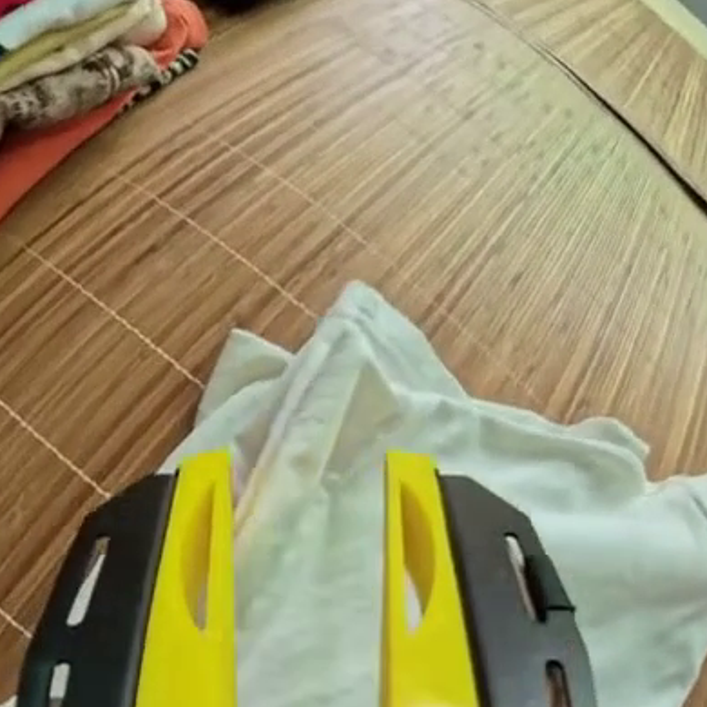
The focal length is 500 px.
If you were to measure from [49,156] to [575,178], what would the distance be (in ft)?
1.287

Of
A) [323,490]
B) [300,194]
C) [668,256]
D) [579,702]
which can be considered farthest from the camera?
[668,256]

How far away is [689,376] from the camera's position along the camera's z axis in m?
0.368

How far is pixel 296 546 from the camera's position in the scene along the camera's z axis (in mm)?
199

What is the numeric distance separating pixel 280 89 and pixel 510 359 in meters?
0.243

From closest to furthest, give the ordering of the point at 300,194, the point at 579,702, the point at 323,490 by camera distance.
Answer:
the point at 579,702
the point at 323,490
the point at 300,194

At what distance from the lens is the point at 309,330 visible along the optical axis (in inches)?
10.44

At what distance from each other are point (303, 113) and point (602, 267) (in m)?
0.247

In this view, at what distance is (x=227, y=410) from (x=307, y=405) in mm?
35

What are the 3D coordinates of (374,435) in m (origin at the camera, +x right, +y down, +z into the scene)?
(0.010, 0.037, 0.231)

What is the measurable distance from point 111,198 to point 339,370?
166 millimetres

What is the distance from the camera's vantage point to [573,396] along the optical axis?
313 millimetres

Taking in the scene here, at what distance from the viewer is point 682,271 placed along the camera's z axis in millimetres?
423

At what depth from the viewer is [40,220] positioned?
9.75 inches

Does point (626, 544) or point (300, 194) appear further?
point (300, 194)

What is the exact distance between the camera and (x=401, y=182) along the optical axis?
336mm

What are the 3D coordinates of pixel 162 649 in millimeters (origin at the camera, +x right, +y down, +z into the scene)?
(-29, 43, 63)

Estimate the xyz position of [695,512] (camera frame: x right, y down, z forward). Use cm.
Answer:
(19.9, 7.9, 24.3)

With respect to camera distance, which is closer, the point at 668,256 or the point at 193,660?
the point at 193,660

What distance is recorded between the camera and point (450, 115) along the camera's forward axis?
388 millimetres

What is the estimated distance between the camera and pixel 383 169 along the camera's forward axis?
0.336 m

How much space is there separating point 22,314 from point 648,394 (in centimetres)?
40.2

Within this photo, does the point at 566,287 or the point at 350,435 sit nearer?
the point at 350,435
